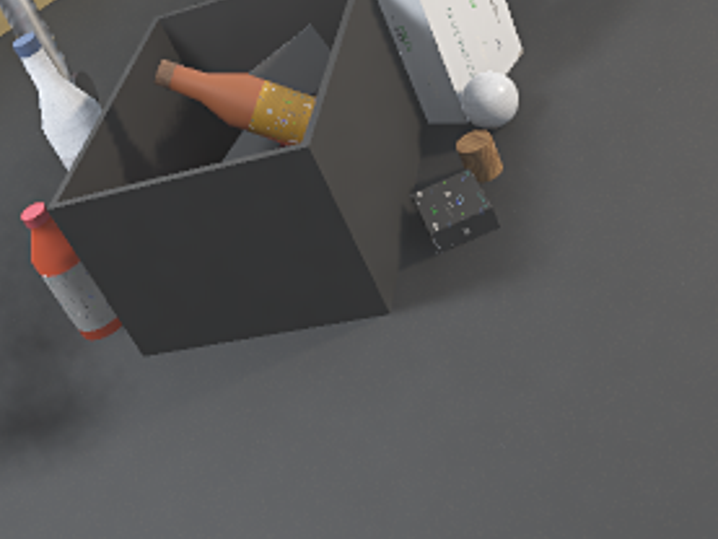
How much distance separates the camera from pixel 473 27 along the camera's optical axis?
142.8cm

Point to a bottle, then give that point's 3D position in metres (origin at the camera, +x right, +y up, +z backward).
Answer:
[68,275], at (-0.332, -0.007, -1.328)

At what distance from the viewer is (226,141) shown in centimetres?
159.8

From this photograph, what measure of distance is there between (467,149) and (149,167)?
380 mm

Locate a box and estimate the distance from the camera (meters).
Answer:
[447, 11], 1.383 meters

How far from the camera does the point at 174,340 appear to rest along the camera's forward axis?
130.0 cm

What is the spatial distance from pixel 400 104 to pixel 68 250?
0.421 m

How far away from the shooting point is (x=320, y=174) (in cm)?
111.5

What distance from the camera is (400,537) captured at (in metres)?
0.997

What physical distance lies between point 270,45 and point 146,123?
0.197 m

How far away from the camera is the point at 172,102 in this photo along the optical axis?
1.480m

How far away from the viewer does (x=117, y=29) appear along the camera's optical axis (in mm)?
2133

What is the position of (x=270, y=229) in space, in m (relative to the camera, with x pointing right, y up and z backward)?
(-0.088, 0.040, -1.170)

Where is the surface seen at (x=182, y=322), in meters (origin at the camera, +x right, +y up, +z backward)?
(-0.193, -0.058, -1.279)

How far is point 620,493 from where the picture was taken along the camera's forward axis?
3.125 feet
